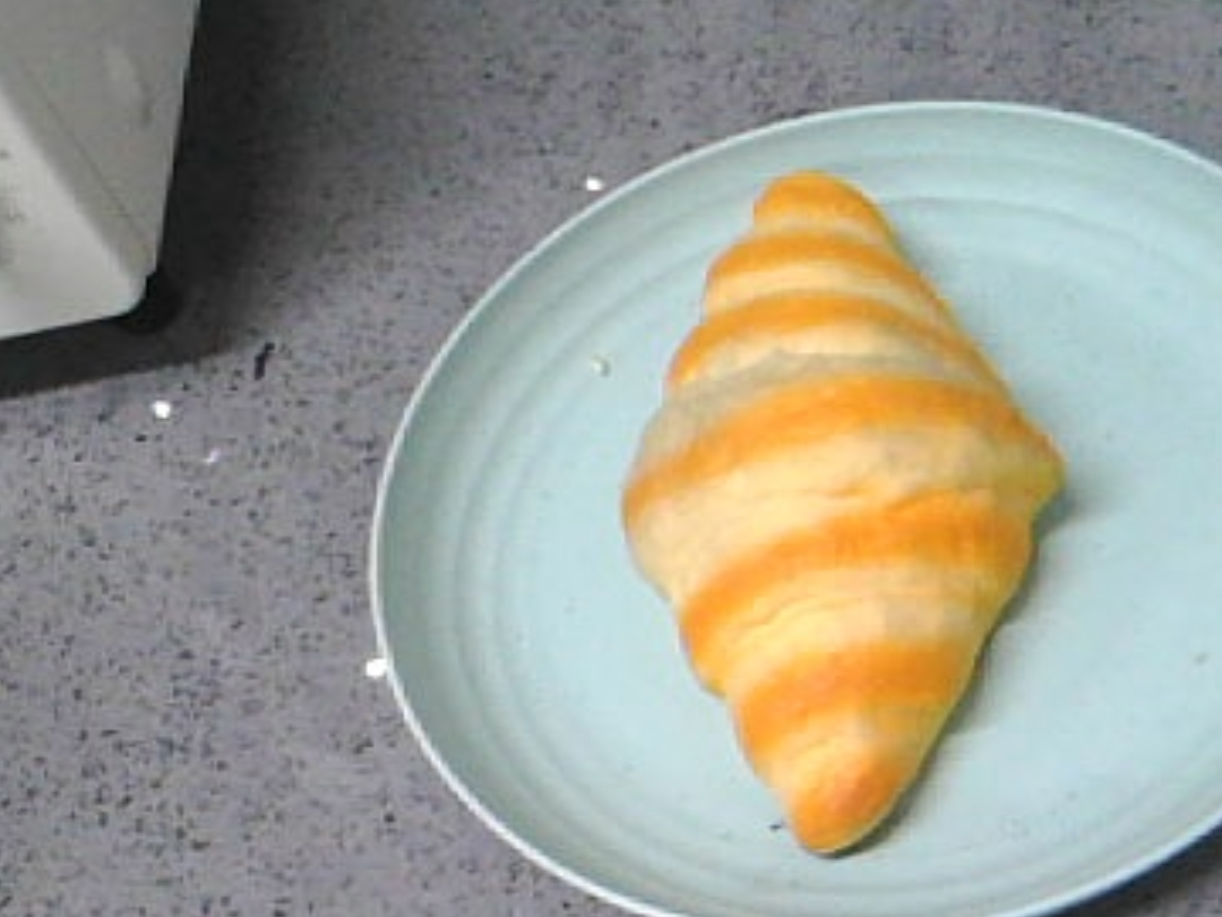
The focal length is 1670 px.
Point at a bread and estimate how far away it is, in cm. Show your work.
Location: (840, 483)
Edges: (650, 423), (1003, 605)
Span in the image = √((1003 − 650)² + (605 − 423)²) = 397 px
True span ≈ 7.6 cm
Depth = focal length × true span ÷ span in the image = 1670 × 7.6 ÷ 397 = 32.0 cm
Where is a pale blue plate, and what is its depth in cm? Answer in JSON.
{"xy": [1210, 371], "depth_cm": 34.7}
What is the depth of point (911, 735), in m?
0.298
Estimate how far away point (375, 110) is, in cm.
46.7
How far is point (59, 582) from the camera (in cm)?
39.1
